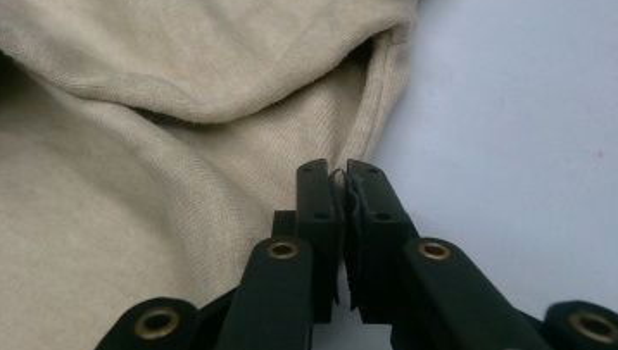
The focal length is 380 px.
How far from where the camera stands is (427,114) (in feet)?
0.50

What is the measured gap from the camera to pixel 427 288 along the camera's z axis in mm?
60

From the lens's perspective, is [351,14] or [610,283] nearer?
[610,283]

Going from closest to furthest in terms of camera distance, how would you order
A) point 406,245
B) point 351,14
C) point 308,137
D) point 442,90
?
point 406,245 → point 308,137 → point 351,14 → point 442,90

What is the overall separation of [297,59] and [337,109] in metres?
0.02

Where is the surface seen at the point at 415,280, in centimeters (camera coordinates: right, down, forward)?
(1.8, 1.8, 6.4)

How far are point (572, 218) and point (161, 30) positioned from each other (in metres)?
0.17

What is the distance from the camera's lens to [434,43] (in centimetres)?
17.5

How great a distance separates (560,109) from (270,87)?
0.12 m

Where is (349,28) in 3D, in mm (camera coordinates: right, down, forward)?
(14, -51, 132)

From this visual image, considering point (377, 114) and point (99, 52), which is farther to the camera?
point (99, 52)

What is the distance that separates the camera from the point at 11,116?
0.14m

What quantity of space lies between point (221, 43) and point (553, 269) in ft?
0.46

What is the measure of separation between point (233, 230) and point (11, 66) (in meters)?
0.14

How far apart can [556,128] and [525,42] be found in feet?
0.17

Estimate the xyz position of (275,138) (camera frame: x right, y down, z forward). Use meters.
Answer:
(-0.010, -0.010, 0.109)

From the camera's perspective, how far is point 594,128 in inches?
5.62

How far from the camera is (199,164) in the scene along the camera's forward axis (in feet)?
0.32

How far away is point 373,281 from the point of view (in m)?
0.08

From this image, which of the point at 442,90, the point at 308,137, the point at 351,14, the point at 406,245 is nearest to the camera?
the point at 406,245

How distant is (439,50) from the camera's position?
0.17 meters

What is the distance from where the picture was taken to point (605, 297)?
111mm

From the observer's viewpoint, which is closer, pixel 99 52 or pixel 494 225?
pixel 494 225
